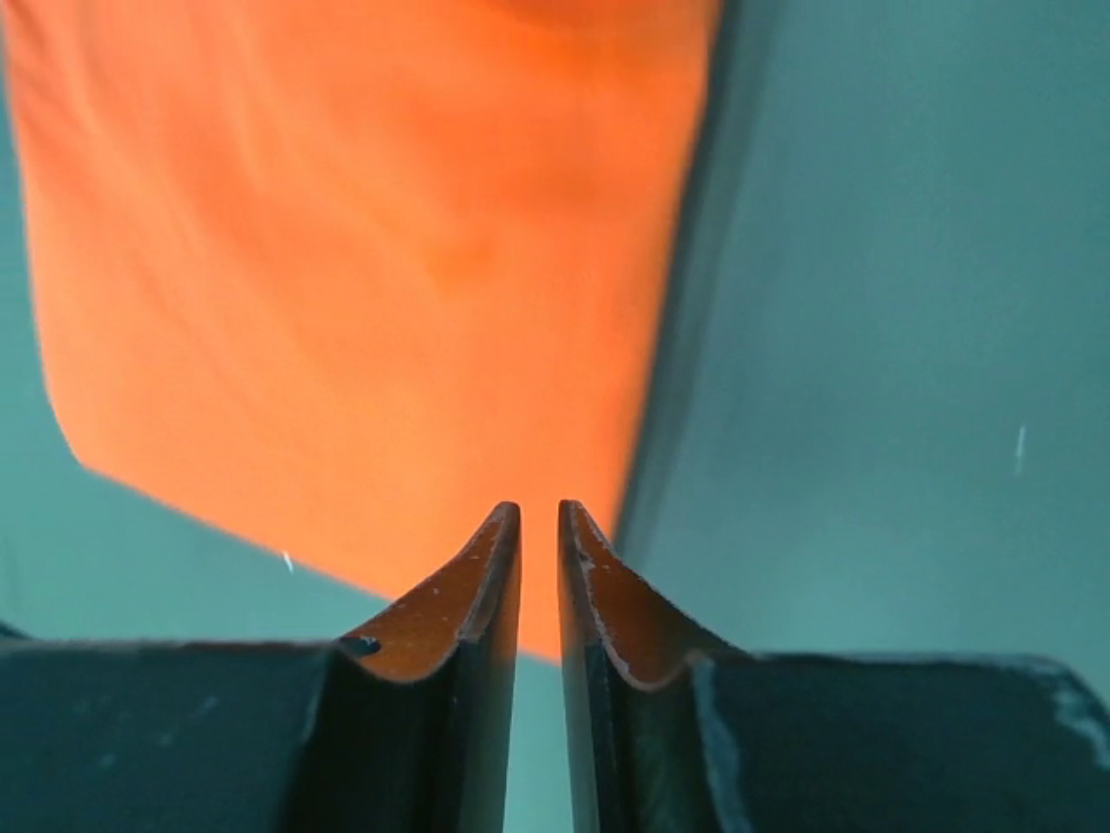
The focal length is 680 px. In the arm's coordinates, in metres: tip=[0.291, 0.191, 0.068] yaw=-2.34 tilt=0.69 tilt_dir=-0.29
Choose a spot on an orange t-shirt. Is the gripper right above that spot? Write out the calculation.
Orange t-shirt: pixel (349, 243)
Where the gripper would land: (598, 454)
Gap right in the image: about -0.073 m
Gap up in the image: about 0.056 m
Image right, in the arm's axes = (cos(yaw), sin(yaw)) = (cos(-2.34), sin(-2.34)) = (-0.696, -0.718)
Image up, in the arm's axes = (-sin(yaw), cos(yaw)) = (0.718, -0.696)
Move = gap right * image right + gap up * image up = -0.073 * (-0.696, -0.718) + 0.056 * (0.718, -0.696) = (0.091, 0.013) m
Goal = tip + move = (0.291, 0.191) + (0.091, 0.013) = (0.382, 0.204) m
Length of the move = sqrt(0.091^2 + 0.013^2) = 0.092 m
Lined up (within 0.02 m)? 0.092 >= 0.02, so no
